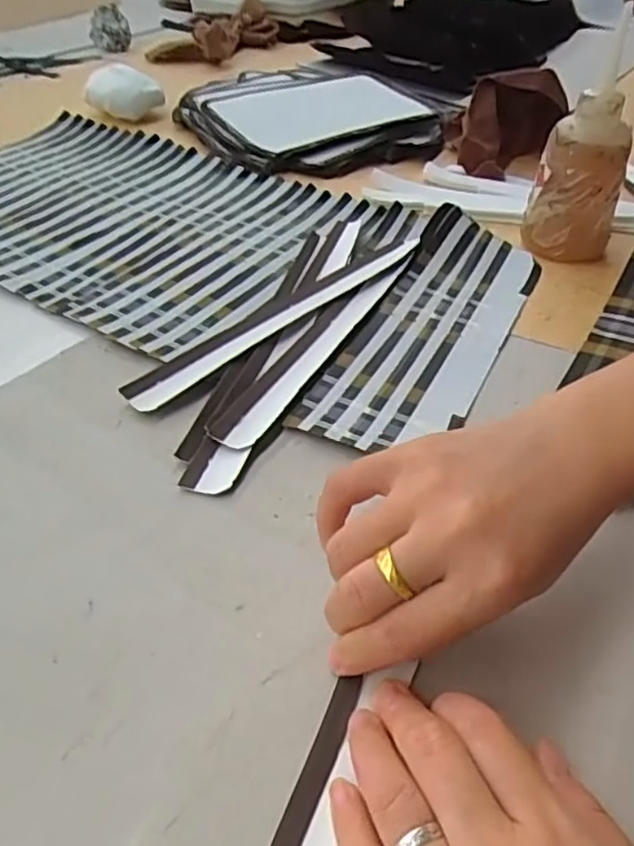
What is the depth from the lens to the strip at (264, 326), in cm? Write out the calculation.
Edge pixels: (128, 404), (417, 239)
True span across the view ≈ 22.4 cm
Span in pixels = √((417 − 128)² + (404 − 239)²) = 333 px
Focal length ≈ 640 px
Distance from the camera = focal length × true span / span in pixels = 640 × 22.4 / 333 = 43.1 cm
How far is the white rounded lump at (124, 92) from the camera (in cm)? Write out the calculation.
Edge pixels: (84, 93), (164, 93)
True span across the view ≈ 8.8 cm
Span in pixels = 164 − 84 = 80 px
Distance from the camera = focal length × true span / span in pixels = 640 × 8.8 / 80 = 70.4 cm
